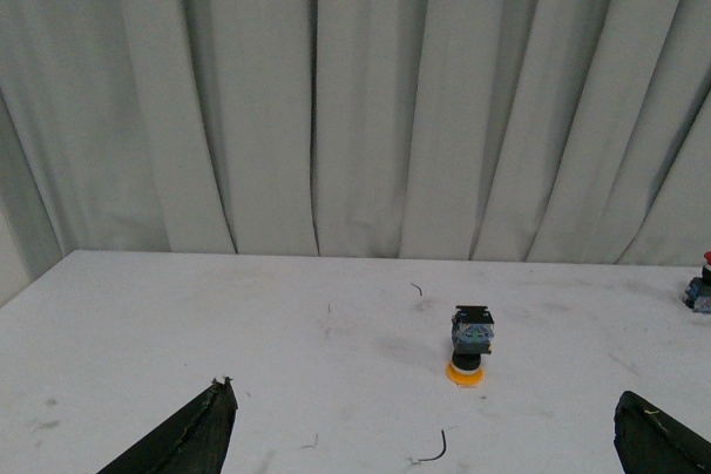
I want to know the distance between the gripper fingertips and the yellow button at 471,343. I need it in inches.
14.1 in
